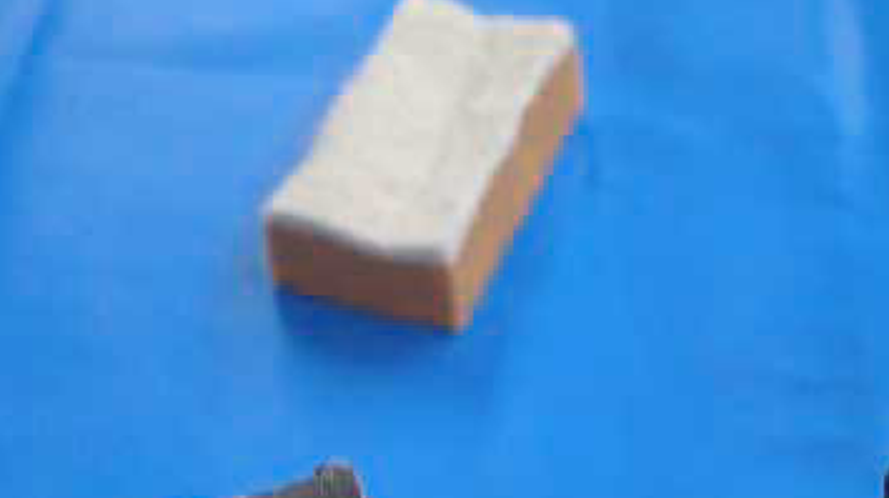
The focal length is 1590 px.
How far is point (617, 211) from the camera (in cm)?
47.7
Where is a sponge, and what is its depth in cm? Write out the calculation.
Position in the image: (429, 156)
Endpoints: (331, 103), (527, 210)
Span in pixels = sqrt((527 - 331)^2 + (210 - 103)^2) = 223 px
Physical span: about 6.4 cm
Depth = focal length * physical span / span in pixels = 1590 * 6.4 / 223 = 45.6 cm
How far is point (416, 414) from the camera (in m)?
0.420
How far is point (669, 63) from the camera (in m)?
0.526
